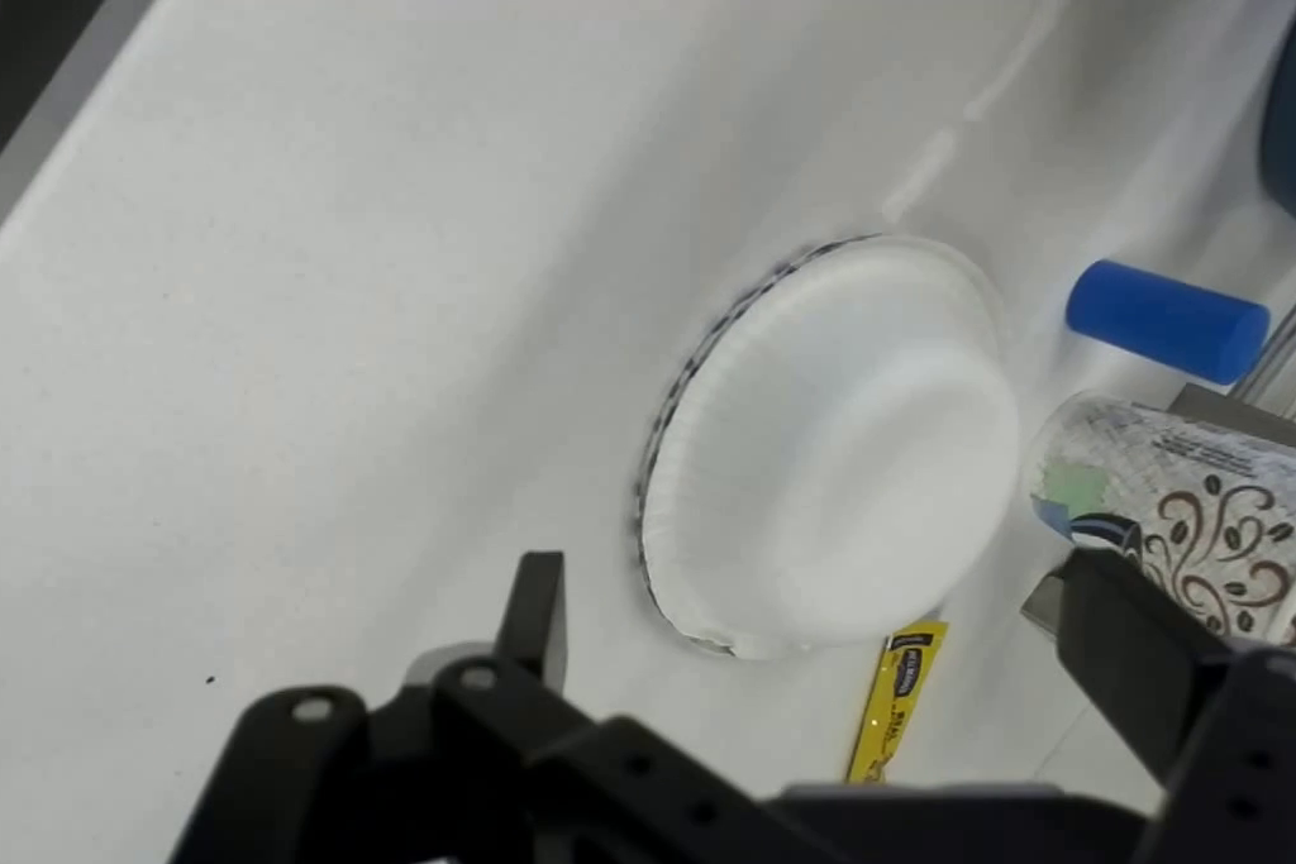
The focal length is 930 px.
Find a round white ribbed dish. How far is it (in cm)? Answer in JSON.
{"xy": [827, 482], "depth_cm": 26.8}
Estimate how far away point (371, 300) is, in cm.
20.7
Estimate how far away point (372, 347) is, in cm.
21.2
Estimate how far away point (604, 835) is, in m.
0.09
